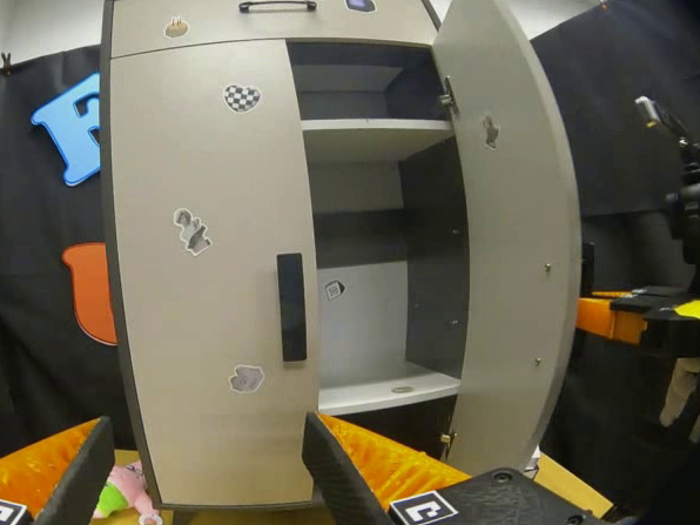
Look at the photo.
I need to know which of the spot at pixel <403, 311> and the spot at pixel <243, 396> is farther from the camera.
The spot at pixel <403, 311>.

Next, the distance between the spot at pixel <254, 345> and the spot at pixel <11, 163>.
82.7 centimetres.

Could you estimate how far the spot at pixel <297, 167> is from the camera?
44.0 centimetres.

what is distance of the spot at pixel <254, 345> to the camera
44.2 centimetres.

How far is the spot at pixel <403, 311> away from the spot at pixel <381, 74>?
52.9 centimetres.

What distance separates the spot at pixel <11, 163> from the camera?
61.7 centimetres.

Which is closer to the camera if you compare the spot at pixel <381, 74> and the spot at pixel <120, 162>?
The spot at pixel <120, 162>.

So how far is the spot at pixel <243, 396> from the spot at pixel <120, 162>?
37.3 centimetres.

